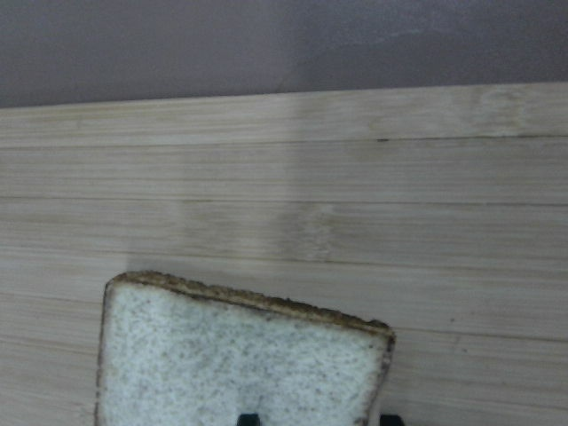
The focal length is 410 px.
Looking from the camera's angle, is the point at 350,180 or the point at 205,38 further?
the point at 205,38

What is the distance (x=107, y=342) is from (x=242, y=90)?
0.12 meters

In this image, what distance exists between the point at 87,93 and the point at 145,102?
45 mm

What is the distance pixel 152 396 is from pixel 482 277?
129mm

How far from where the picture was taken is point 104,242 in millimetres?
176

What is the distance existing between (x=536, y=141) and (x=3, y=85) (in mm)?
242

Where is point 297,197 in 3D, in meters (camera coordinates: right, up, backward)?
(0.005, 0.005, -0.156)

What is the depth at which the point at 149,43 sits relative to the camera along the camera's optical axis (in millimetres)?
188

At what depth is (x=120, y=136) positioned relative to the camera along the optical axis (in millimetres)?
174

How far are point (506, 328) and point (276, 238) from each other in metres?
0.09

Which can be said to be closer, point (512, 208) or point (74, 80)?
point (512, 208)

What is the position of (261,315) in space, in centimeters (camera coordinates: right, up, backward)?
(-0.9, -3.7, -14.8)

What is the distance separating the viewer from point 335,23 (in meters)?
0.17

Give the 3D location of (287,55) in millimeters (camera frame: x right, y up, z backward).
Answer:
(1, 65, -172)

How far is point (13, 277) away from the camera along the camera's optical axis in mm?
188

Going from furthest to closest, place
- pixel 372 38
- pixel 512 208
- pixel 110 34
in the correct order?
pixel 110 34, pixel 372 38, pixel 512 208

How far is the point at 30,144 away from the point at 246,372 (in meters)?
0.14

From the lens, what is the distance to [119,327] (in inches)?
6.25

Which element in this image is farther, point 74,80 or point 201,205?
point 74,80

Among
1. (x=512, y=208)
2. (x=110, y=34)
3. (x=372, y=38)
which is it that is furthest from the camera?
(x=110, y=34)

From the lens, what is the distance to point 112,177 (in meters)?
0.17

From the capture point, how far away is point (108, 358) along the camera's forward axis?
0.527 feet

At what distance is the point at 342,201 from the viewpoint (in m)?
0.15
